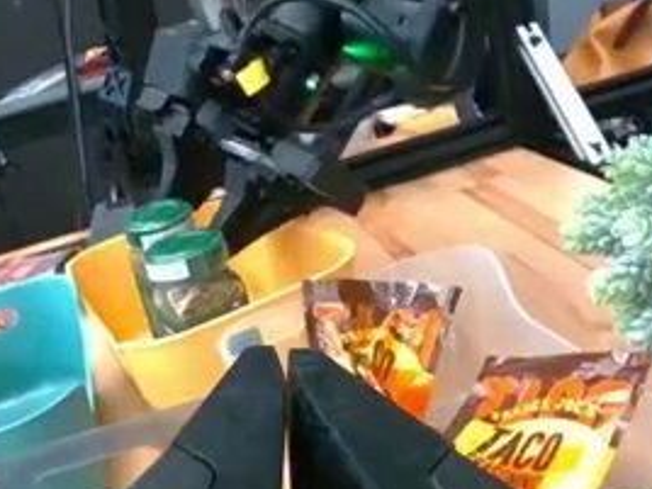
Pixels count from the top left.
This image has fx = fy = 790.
Q: Which is further off, pixel x=631, y=480 or pixel x=278, y=203?
1) pixel x=278, y=203 2) pixel x=631, y=480
A: 1
Q: Which is farther away in this picture, pixel x=310, y=52 or pixel x=329, y=349?
1) pixel x=329, y=349 2) pixel x=310, y=52
A: 2
Q: Need depth of pixel x=103, y=256 from the camera.
1) 0.256 meters 2) 0.551 meters 3) 2.556 meters 4) 1.187 meters
A: 2
Q: How far does pixel x=402, y=193 lie from the point of view of this shot?
1) 0.767 meters 2) 1.289 meters
A: 1
Q: How far off is pixel x=633, y=149 from whoever took this picture?
1) 0.170 meters 2) 0.371 meters 3) 0.036 meters 4) 0.078 meters
A: 2
Q: Estimate the true distance between pixel x=402, y=193 and pixel x=103, y=256.
1) 0.485 meters 2) 0.320 meters
A: 2
Q: In three-dimensional space, how far apart are pixel x=310, y=52 and pixel x=278, y=203?
1) 0.051 meters 2) 0.089 meters 3) 0.157 meters 4) 0.275 meters
A: 2
